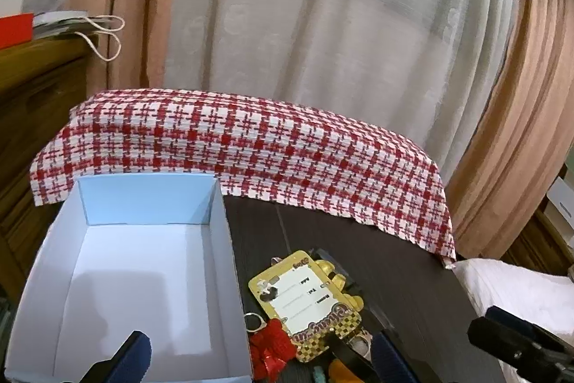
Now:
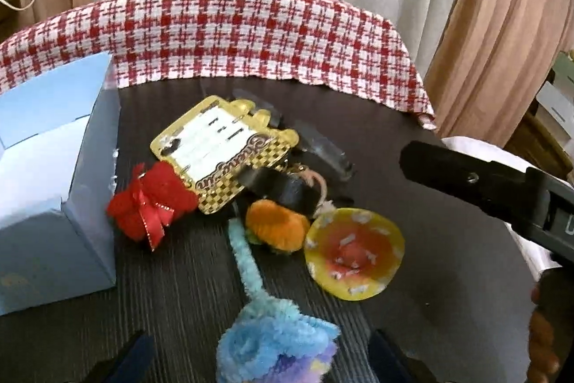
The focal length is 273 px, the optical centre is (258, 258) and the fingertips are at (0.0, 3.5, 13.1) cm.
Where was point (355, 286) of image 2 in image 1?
out of view
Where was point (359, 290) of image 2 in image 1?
out of view
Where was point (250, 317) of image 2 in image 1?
out of view
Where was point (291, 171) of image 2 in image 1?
[357, 333]
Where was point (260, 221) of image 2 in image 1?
[340, 376]
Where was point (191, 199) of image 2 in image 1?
[293, 351]
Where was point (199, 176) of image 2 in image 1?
[295, 330]
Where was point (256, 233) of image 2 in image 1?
[336, 382]
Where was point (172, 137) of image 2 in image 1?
[269, 285]
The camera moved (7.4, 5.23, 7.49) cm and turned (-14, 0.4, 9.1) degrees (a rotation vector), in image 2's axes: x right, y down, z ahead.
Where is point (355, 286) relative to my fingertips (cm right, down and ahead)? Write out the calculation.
In image 1: out of view, so can't triangulate
Estimated depth ≈ 14.1 cm
Right of the camera ≈ 5.2 cm
Down from the camera ≈ 1.5 cm
From the fingertips = (right, down, depth) - fingertips = (5.2, 1.5, 14.1) - (0.0, 3.5, 13.1) = (5.2, -2.0, 1.0) cm
Would the fingertips close on that exact spot? no
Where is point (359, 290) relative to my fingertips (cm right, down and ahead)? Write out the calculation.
In image 1: out of view, so can't triangulate
Estimated depth ≈ 14.1 cm
Right of the camera ≈ 5.5 cm
Down from the camera ≈ 1.7 cm
From the fingertips = (right, down, depth) - fingertips = (5.5, 1.7, 14.1) - (0.0, 3.5, 13.1) = (5.5, -1.8, 1.0) cm
Would the fingertips close on that exact spot? no
